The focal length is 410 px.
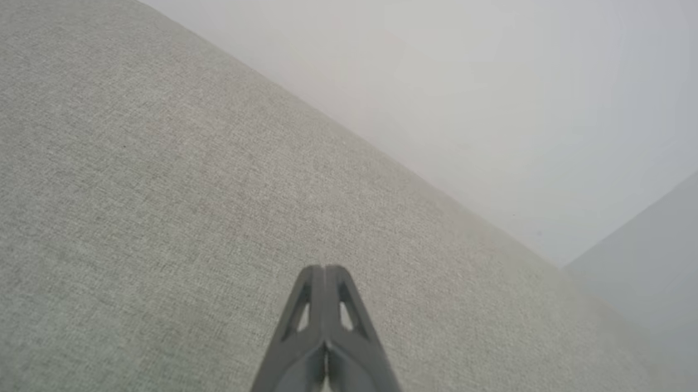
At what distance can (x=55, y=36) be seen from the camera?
26.9 centimetres

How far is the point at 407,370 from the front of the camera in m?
0.216

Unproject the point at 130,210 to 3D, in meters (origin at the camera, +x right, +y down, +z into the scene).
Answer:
(-0.107, 0.007, 0.195)

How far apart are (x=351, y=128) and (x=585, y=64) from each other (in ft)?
1.165

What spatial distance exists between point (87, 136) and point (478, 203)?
0.648m

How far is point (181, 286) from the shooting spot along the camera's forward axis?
0.592 feet

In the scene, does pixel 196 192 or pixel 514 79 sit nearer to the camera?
pixel 196 192

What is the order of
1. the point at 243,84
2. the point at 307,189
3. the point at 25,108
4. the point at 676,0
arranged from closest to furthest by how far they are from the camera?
1. the point at 25,108
2. the point at 307,189
3. the point at 243,84
4. the point at 676,0

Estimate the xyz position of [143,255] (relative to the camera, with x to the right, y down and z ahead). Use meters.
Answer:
(-0.094, 0.027, 0.181)

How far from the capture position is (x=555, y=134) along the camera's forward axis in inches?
26.14

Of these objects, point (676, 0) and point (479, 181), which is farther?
point (479, 181)

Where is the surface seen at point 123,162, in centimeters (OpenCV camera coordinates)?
(-12.2, -1.8, 21.4)

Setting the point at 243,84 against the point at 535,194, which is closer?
the point at 243,84

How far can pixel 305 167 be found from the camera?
0.305 meters

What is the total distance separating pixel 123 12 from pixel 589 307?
537 millimetres

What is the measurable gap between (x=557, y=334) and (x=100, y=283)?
1.102 feet

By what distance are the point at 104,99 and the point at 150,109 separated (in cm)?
2.7

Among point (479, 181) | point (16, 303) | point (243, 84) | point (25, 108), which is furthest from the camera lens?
point (479, 181)

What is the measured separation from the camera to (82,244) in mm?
170

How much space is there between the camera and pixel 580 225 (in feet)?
2.466

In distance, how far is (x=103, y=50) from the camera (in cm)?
28.4

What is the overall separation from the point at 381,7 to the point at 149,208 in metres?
0.488

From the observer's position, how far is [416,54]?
2.005ft
